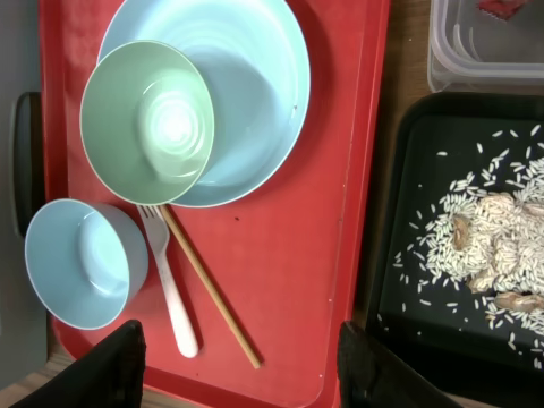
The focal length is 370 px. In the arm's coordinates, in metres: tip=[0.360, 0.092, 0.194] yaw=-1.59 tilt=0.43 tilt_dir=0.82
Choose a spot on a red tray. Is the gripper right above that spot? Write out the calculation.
Red tray: at (274, 241)
Where the gripper would land: (325, 213)
Error right in the image ≈ -0.040 m
Error up in the image ≈ -0.026 m
Image right, in the arm's axes = (cos(yaw), sin(yaw)) = (cos(-1.59), sin(-1.59)) = (-0.019, -1.000)
Image up, in the arm's axes = (-sin(yaw), cos(yaw)) = (1.000, -0.019)
Move = error right × image right + error up × image up = -0.040 × (-0.019, -1.000) + (-0.026) × (1.000, -0.019) = (-0.025, 0.040) m
Target = tip + move = (0.360, 0.092) + (-0.025, 0.040) = (0.335, 0.132) m
Distance to move = √((-0.025)² + 0.040²) = 0.047 m
Lined up (within 0.02 m)? 0.047 ≥ 0.02, so no
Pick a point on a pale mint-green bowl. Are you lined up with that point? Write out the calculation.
Pale mint-green bowl: at (146, 111)
Where the gripper would land: (325, 213)
Error right in the image ≈ -0.155 m
Error up in the image ≈ 0.080 m
Image right, in the arm's axes = (cos(yaw), sin(yaw)) = (cos(-1.59), sin(-1.59)) = (-0.019, -1.000)
Image up, in the arm's axes = (-sin(yaw), cos(yaw)) = (1.000, -0.019)
Move = error right × image right + error up × image up = -0.155 × (-0.019, -1.000) + 0.080 × (1.000, -0.019) = (0.083, 0.153) m
Target = tip + move = (0.360, 0.092) + (0.083, 0.153) = (0.443, 0.245) m
Distance to move = √(0.083² + 0.153²) = 0.174 m
Lined up (within 0.02 m)? 0.174 ≥ 0.02, so no
